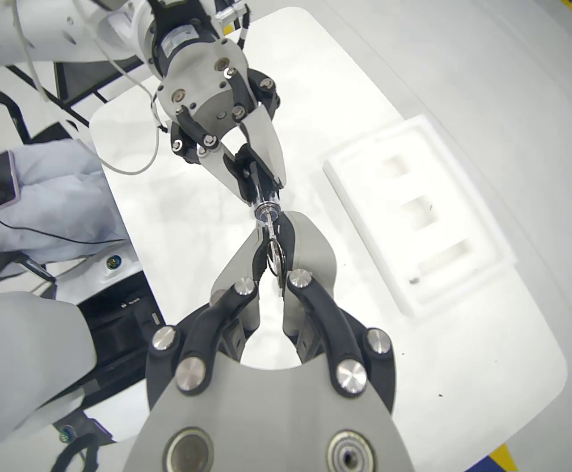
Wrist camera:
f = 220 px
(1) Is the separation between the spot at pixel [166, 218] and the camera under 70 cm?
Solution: Yes.
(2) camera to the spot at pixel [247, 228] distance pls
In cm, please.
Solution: It's about 41 cm away.
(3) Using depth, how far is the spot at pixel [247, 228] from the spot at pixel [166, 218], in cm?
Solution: About 17 cm, straight-line.
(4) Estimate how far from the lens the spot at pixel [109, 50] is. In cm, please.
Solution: Approximately 21 cm.
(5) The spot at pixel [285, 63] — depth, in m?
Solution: About 0.48 m.
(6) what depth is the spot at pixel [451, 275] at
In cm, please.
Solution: 34 cm or so.
